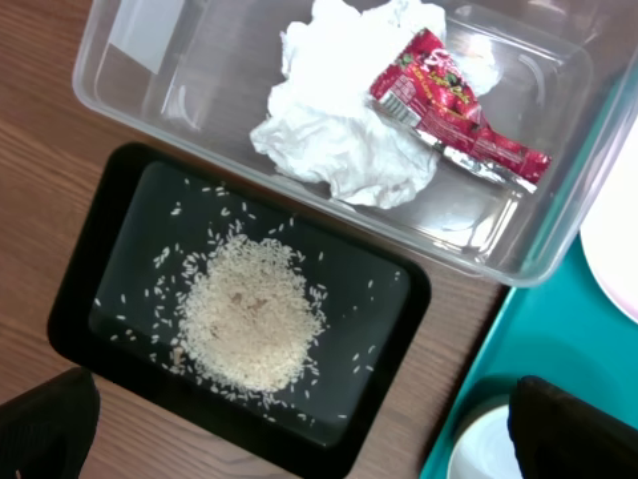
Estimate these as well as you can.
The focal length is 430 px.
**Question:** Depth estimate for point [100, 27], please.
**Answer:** ~26.9 cm

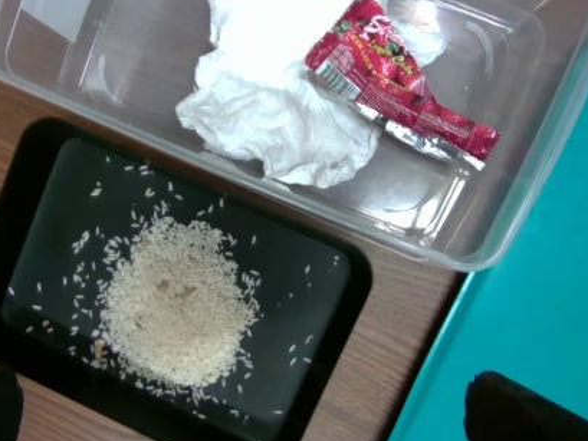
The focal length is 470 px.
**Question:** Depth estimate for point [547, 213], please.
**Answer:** ~35.4 cm

